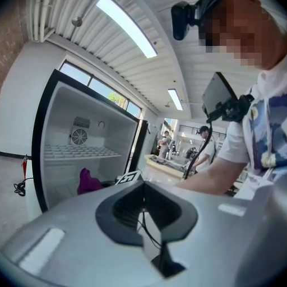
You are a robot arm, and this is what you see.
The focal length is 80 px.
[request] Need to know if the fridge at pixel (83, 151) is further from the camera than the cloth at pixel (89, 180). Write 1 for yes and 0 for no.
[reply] 1
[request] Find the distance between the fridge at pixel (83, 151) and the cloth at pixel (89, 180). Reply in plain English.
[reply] The distance from the fridge at pixel (83, 151) to the cloth at pixel (89, 180) is 141 mm.
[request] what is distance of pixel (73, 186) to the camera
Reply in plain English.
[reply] The distance from the camera to pixel (73, 186) is 328 mm.
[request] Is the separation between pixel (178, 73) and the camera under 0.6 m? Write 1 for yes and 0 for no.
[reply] 0
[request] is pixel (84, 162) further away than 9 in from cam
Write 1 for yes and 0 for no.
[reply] 1
